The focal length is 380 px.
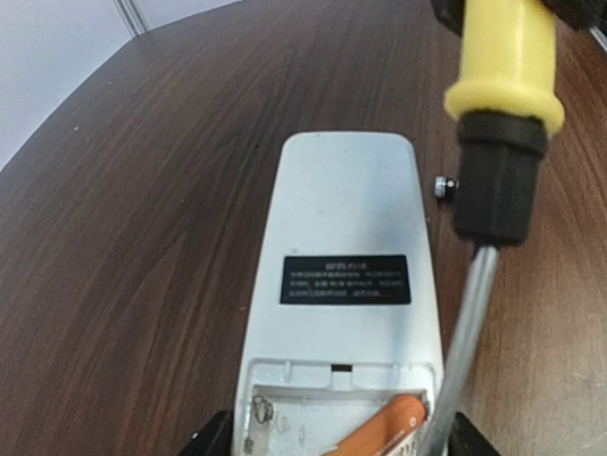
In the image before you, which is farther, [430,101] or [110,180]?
[110,180]

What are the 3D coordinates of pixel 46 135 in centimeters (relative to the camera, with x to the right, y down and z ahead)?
(-36.0, -12.7, 44.3)

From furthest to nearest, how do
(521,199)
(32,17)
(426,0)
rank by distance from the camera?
(32,17), (426,0), (521,199)

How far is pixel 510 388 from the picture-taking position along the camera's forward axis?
0.352 ft

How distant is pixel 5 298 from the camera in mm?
231

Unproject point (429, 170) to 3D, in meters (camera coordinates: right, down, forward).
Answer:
(0.062, -0.029, 0.182)

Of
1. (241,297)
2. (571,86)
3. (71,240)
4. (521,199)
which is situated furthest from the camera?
(71,240)

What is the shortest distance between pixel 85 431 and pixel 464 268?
185 millimetres

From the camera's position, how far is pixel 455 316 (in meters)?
0.131

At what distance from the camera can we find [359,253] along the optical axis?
113 mm

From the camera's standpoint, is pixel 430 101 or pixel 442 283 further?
pixel 430 101

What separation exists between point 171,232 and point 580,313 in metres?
0.206

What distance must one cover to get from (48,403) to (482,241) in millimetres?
215

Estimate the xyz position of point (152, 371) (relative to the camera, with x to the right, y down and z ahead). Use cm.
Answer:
(-6.8, 6.3, 15.5)

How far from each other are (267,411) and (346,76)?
0.794ft

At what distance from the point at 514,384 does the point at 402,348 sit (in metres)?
0.052

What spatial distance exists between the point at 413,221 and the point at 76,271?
211mm

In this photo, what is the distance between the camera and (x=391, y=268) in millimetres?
109

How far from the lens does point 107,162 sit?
12.00 inches

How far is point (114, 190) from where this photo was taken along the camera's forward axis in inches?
10.49

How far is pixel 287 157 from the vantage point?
0.147m

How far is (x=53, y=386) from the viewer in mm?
166
